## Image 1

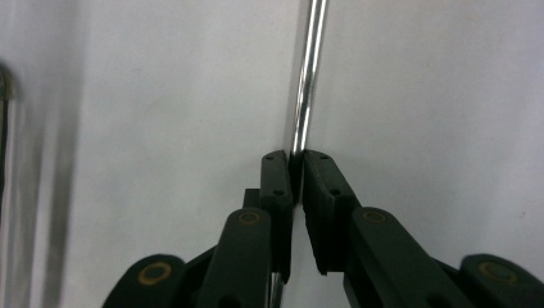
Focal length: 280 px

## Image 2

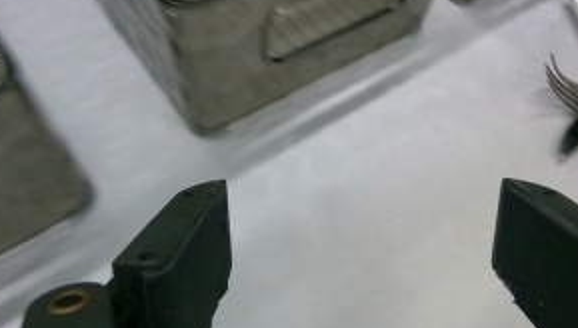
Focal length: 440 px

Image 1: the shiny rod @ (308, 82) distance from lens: 0.10 metres.
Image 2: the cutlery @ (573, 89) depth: 0.24 metres.
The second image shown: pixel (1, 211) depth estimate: 0.15 metres.
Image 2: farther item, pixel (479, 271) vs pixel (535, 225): Pixel (479, 271).
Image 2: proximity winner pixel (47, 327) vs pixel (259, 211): Pixel (47, 327).
